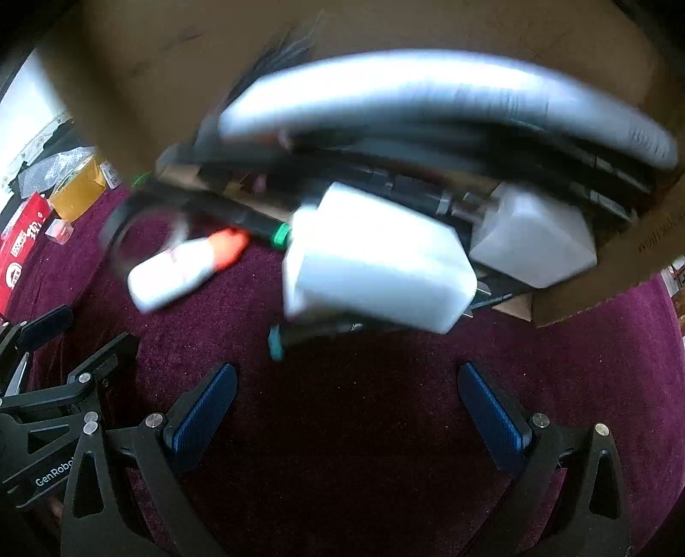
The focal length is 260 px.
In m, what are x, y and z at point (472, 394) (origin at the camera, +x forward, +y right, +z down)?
(0.094, 0.053, 0.043)

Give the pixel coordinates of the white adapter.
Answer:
(377, 266)

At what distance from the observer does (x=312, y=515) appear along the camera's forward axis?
7.6cm

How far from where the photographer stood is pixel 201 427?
0.241 ft

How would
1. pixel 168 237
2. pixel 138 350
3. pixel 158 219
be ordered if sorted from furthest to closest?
1. pixel 158 219
2. pixel 168 237
3. pixel 138 350

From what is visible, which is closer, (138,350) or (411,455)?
(411,455)

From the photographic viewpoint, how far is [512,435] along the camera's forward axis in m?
0.060

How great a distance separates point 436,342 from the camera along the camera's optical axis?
11.9 centimetres

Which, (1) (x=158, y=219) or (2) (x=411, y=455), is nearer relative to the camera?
(2) (x=411, y=455)

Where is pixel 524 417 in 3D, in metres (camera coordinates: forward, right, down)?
(0.066, 0.061, 0.043)

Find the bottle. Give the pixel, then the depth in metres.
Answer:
[180, 270], 0.113 metres

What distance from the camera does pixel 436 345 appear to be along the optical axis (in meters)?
0.118

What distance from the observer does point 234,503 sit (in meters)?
0.077

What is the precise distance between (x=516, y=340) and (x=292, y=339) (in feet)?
0.373

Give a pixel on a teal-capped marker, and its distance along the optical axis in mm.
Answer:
(276, 343), 102 mm

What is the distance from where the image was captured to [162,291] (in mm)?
106

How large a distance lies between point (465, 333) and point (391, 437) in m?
0.062

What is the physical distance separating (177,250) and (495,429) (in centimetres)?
16.7

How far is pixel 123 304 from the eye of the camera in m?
0.127

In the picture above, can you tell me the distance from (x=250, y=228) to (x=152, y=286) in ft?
0.198
